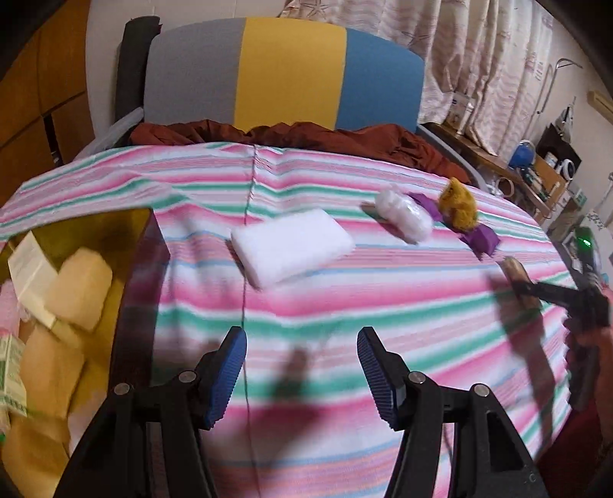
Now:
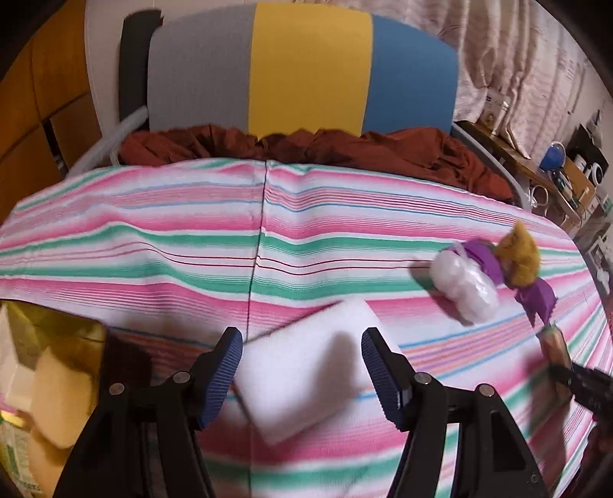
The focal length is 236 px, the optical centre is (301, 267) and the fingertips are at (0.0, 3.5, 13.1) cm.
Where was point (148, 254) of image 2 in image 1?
[169, 192]
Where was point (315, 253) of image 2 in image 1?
[292, 196]
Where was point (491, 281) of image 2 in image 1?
[428, 213]
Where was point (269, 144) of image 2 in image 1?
[256, 133]
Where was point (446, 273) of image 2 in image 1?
[386, 202]
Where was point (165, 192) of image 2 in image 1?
[176, 161]
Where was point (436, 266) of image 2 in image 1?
[379, 199]
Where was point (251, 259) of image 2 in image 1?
[246, 196]
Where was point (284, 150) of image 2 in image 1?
[268, 137]
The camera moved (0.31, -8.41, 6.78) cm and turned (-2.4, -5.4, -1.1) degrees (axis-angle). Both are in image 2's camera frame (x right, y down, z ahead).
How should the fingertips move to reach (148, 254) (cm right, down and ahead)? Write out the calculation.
Same point in image 1: (169, 192)
Lens distortion: too large to triangulate
Estimated depth ~ 16.4 cm
Right of the camera ~ -12.6 cm
Down from the camera ~ -1.1 cm
Offset = (right, down, depth) - fingertips = (-12.6, -1.1, 16.4) - (0.0, 3.5, 13.1) = (-12.6, -4.6, 3.3) cm
Would closing now pinch that exact spot? no
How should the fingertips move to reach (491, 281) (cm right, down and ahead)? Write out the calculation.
Same point in image 1: (428, 213)
Lens distortion: too large to triangulate
Estimated depth ~ 15.2 cm
Right of the camera ~ 16.2 cm
Down from the camera ~ 1.2 cm
Offset = (right, down, depth) - fingertips = (16.2, 1.2, 15.2) - (0.0, 3.5, 13.1) = (16.2, -2.3, 2.1) cm
Would closing now pinch that exact spot? no
